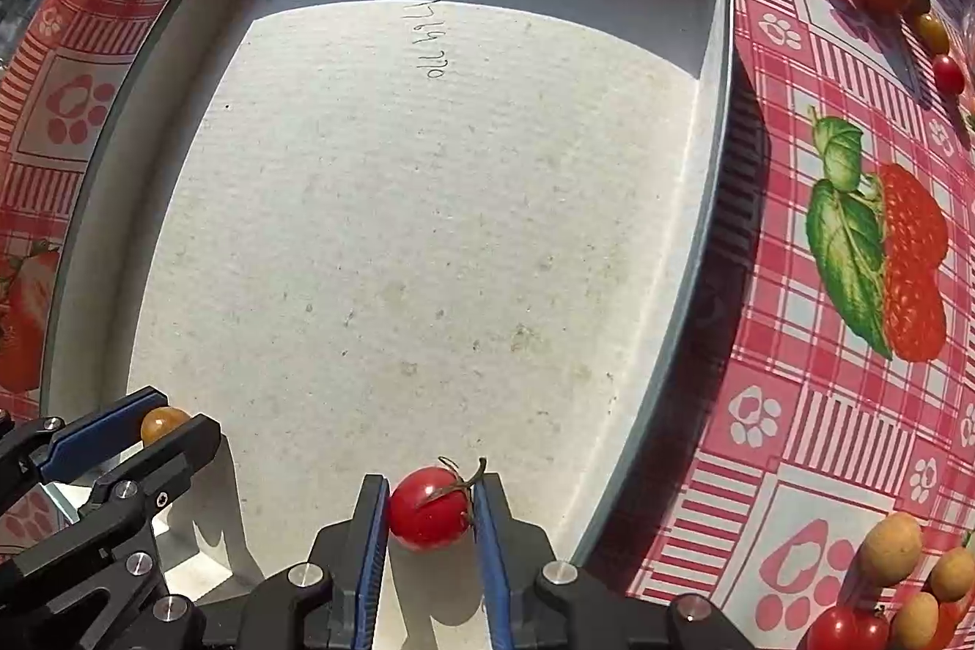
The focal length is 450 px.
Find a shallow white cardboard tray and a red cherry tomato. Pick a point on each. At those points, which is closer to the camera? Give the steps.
Shallow white cardboard tray: at (94, 286), depth ≈ 14.8 cm
Red cherry tomato: at (429, 508), depth ≈ 11.5 cm
Depths: 11.5 < 14.8
Answer: red cherry tomato
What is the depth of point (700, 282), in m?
0.110
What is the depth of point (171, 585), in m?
0.138
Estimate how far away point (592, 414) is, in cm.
11.9
